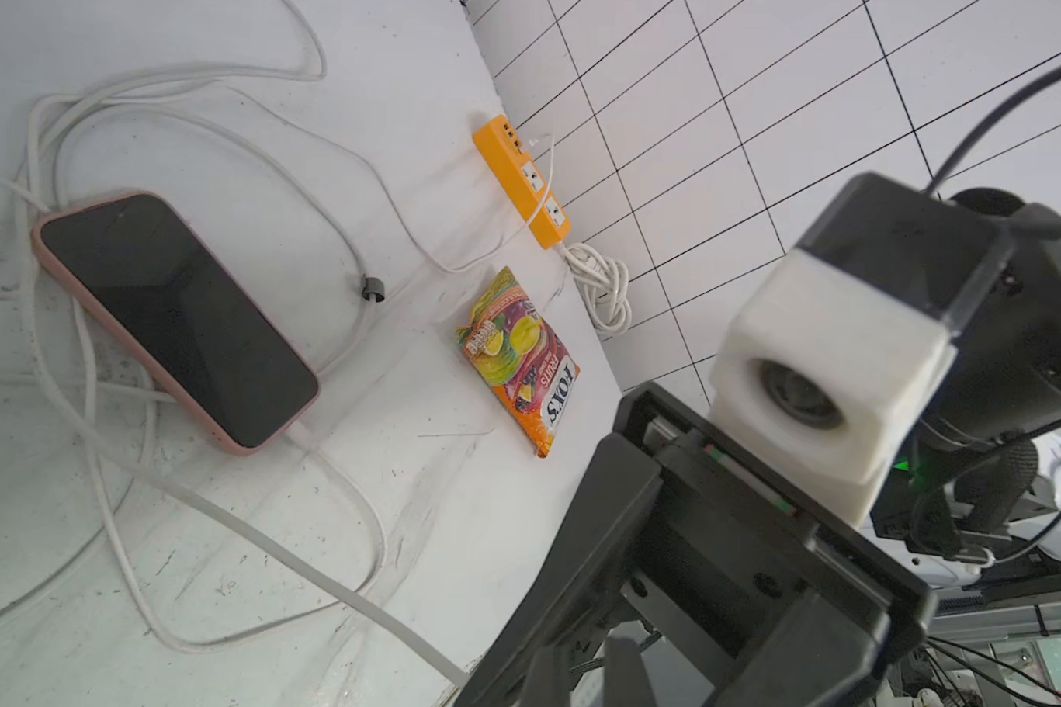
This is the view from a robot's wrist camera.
Work out how far the pale pink case is from the camera's viewpoint.
=> It's roughly 29.6 cm from the lens.
